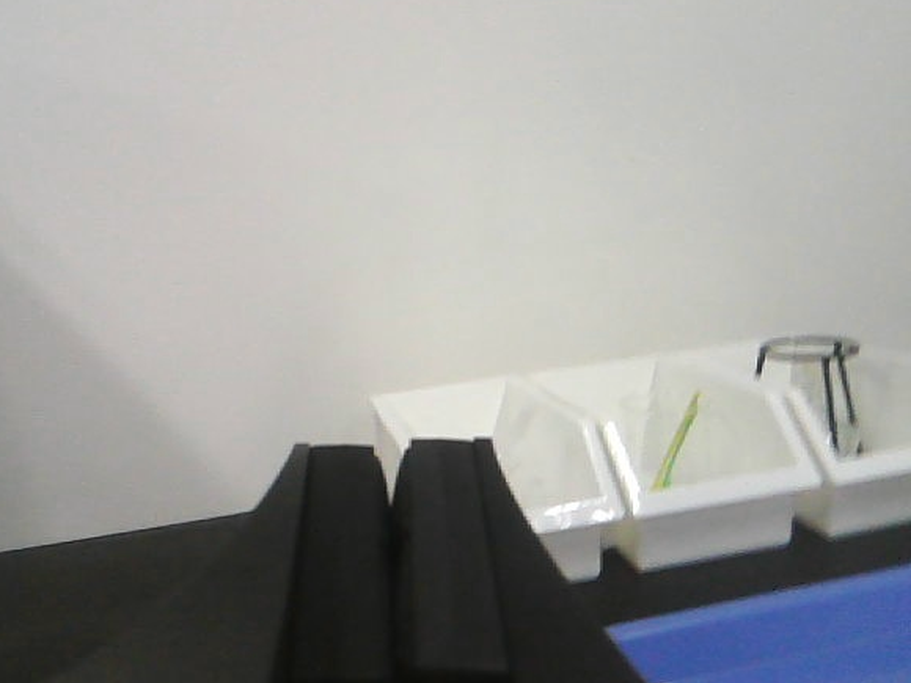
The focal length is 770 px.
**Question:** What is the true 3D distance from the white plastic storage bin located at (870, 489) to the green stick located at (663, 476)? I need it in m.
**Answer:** ~0.16 m.

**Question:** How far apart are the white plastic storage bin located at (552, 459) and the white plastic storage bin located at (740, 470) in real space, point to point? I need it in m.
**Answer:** ~0.16 m.

